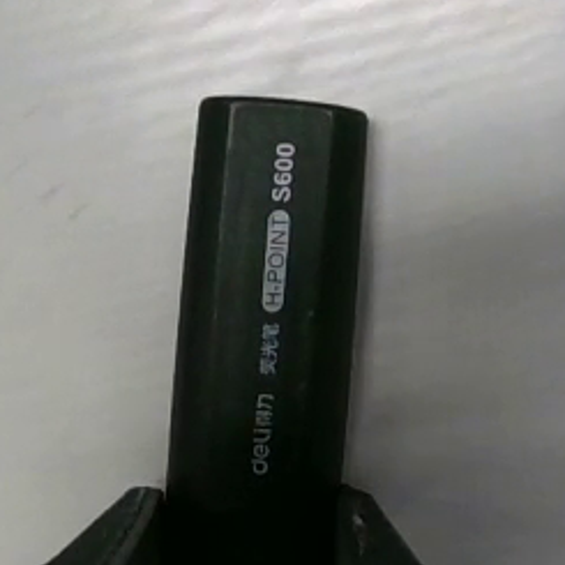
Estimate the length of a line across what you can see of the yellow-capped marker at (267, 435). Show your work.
Physical span: about 2.7 cm
Opposite edges: (170, 427), (345, 442)
Apparent span = sqrt((345 - 170)^2 + (442 - 427)^2) = 176 px
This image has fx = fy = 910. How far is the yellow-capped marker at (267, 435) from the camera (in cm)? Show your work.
Distance = focal length * physical span / apparent span = 910 * 2.7 / 176 = 14.0 cm
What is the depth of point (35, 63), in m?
0.139
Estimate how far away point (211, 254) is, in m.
0.129
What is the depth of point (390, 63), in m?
0.130
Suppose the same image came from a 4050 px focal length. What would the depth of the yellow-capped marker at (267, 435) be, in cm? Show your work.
Distance = focal length * physical span / apparent span = 4050 * 2.7 / 176 = 62.1 cm
